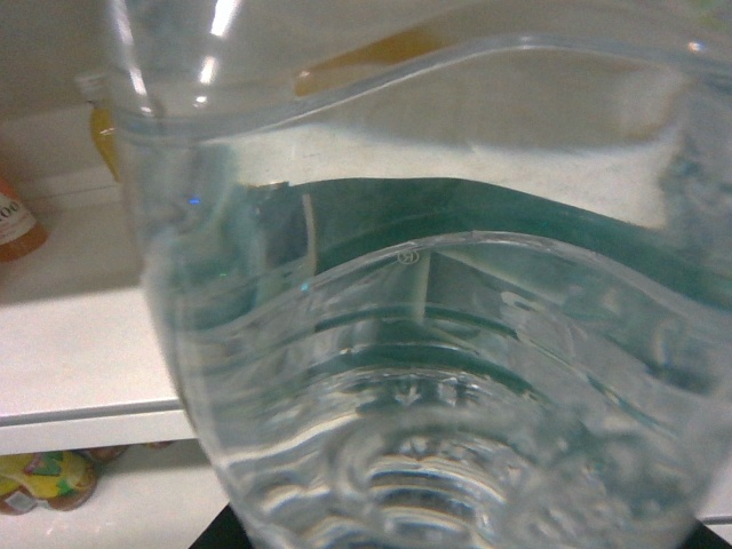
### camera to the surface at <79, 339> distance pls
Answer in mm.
414mm

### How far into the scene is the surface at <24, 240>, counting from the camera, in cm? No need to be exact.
55cm

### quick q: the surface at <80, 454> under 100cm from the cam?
yes

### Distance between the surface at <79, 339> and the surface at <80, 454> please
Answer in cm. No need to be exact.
29cm

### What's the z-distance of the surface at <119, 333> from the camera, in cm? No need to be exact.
41cm

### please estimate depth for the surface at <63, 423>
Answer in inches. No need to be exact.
14in

